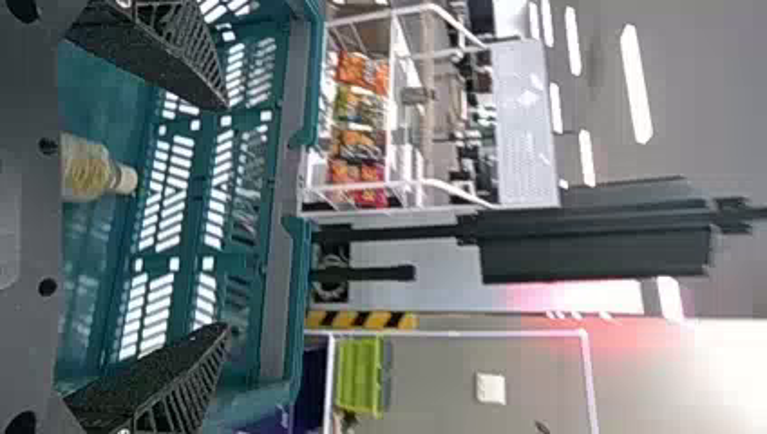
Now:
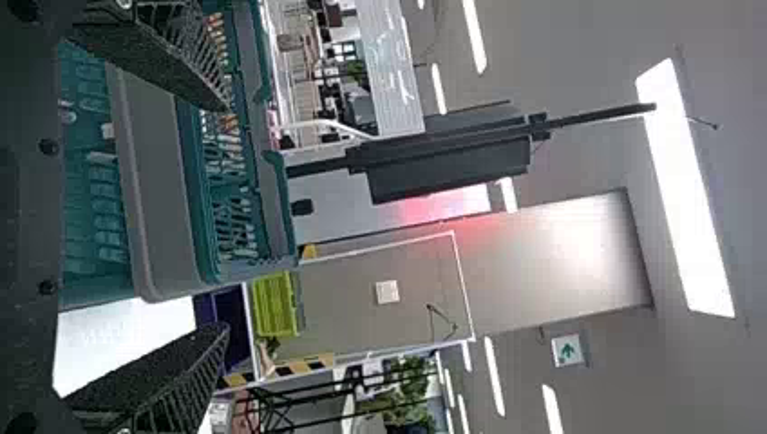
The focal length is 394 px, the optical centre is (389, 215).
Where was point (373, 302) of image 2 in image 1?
[472, 397]
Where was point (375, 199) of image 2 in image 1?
[485, 279]
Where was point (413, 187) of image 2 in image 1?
[535, 271]
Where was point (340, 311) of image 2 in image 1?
[432, 399]
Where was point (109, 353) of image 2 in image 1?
out of view
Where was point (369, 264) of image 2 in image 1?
[472, 352]
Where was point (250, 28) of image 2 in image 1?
[304, 54]
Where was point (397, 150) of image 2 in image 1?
[519, 225]
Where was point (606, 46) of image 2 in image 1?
out of view
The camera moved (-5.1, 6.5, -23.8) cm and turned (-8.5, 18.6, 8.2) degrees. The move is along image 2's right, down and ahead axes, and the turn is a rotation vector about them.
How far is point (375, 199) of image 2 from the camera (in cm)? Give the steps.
In image 1: (485, 279)
Lens distortion: small
With the camera's turn undone = (485, 279) rotated by (8.5, -18.6, -8.2) degrees = (359, 214)
Parallax in x = 359 - 375 = -16 px
Pixels from centre = 359 - 389 = -30 px
Depth = (focal length · move right - pixels from centre · move ahead) / parallax = (394 · (-5.1) - (-30) · (-23.8)) / (-16) = (-2009.4 - 714) / (-16) = -2723.4 / (-16) = 170.2 cm
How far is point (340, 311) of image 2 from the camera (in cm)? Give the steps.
In image 1: (432, 399)
Lens distortion: small
With the camera's turn undone = (432, 399) rotated by (8.5, -18.6, -8.2) degrees = (325, 334)
Parallax in y = 334 - 311 = 23 px
Pixels from centre = 334 - 215 = 119 px
Depth = (focal length · move down - pixels from centre · move ahead) / parallax = (394 · 6.5 - 119 · (-23.8)) / 23 = (2561 - (-2832.2)) / 23 = 5393.2 / 23 = 234.5 cm
